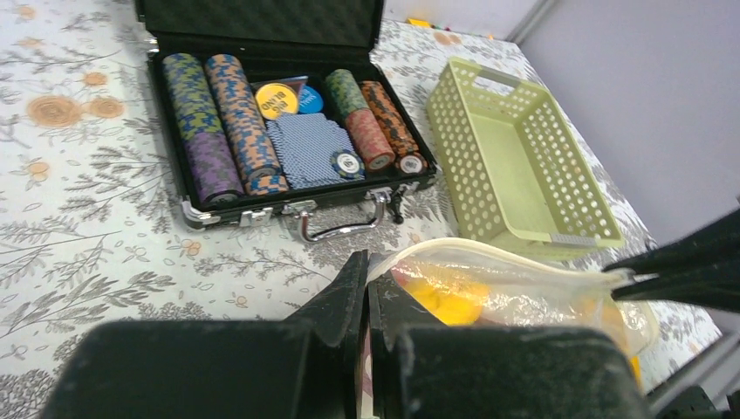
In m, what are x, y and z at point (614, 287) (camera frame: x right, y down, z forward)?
(0.138, 0.042, 0.212)

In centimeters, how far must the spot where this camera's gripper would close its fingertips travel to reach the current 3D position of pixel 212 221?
22.5

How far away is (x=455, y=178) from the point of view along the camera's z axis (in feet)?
1.650

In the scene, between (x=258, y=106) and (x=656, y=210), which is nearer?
(x=258, y=106)

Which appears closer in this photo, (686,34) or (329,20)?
(329,20)

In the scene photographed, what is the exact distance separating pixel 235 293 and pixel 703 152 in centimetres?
78.0

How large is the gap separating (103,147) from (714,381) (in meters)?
0.844

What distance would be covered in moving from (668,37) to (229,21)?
0.737m

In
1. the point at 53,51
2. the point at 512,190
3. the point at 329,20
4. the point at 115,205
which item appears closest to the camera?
the point at 115,205

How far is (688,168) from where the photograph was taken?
25.98 inches

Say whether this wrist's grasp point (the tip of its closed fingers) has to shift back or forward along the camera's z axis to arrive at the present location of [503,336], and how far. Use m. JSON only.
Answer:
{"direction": "back", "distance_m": 0.115}

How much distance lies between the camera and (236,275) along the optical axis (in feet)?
1.121

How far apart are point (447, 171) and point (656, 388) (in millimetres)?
405

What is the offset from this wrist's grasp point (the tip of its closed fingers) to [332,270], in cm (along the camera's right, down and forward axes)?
(-3.8, 3.9, 23.6)

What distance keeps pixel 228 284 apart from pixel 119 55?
0.955ft

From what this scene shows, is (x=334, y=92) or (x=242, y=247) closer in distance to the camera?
(x=242, y=247)

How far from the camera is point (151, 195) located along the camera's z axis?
1.137 ft

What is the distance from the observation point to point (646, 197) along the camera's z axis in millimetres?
721

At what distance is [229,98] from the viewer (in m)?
0.385

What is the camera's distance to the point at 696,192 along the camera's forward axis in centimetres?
65.5

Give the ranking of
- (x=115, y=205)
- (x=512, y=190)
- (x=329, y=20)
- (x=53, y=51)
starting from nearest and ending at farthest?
(x=115, y=205) < (x=53, y=51) < (x=329, y=20) < (x=512, y=190)

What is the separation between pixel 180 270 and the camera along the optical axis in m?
0.324

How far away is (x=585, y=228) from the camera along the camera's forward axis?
1.755ft

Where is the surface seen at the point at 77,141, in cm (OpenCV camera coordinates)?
(-27.3, -6.6, 34.3)

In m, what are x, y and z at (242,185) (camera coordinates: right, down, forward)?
(-0.126, -0.027, 0.364)

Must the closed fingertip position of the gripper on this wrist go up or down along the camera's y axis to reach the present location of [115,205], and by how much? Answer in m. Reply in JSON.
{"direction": "up", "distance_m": 0.026}

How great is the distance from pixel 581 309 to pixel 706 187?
0.636 metres
